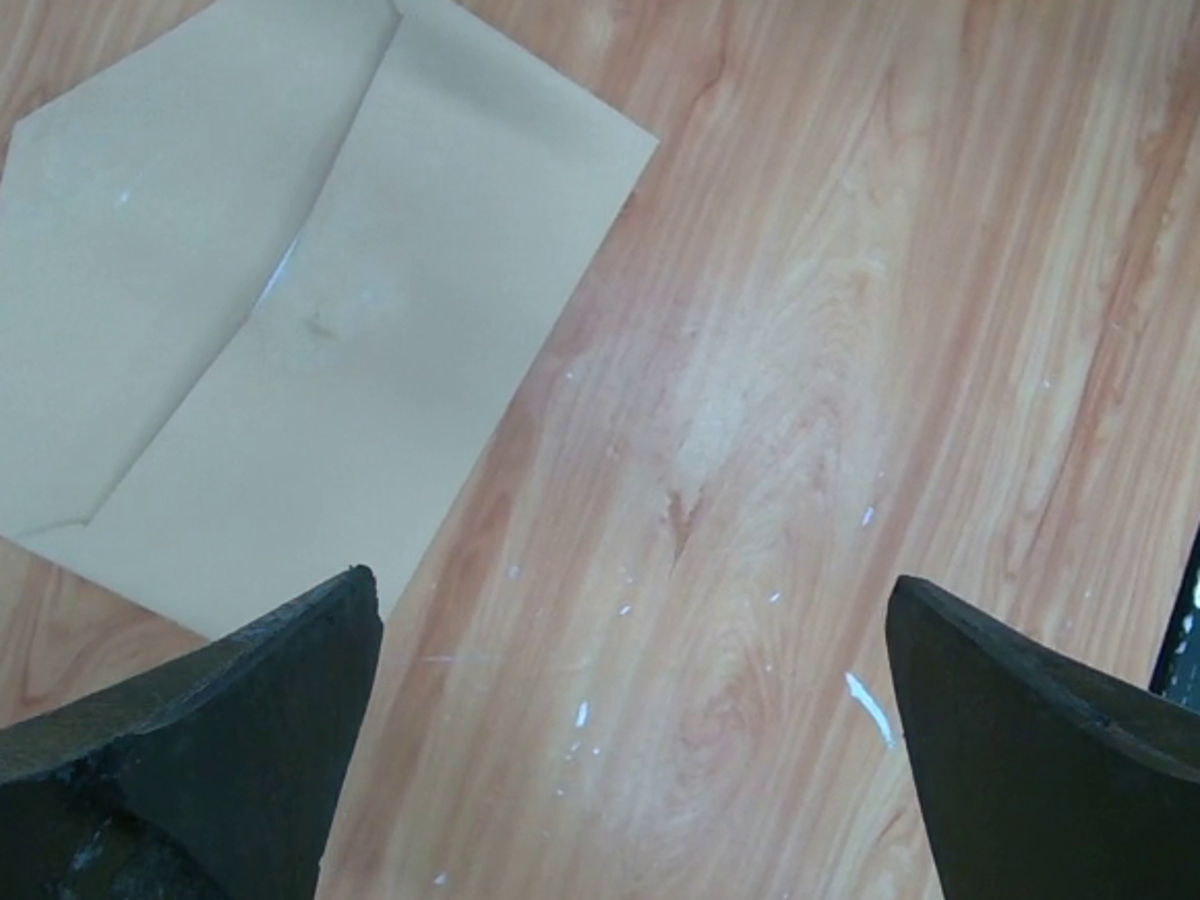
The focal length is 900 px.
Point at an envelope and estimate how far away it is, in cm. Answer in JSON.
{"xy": [311, 201], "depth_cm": 29.0}
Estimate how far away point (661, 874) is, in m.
0.309
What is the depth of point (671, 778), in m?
0.311
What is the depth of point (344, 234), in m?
0.289
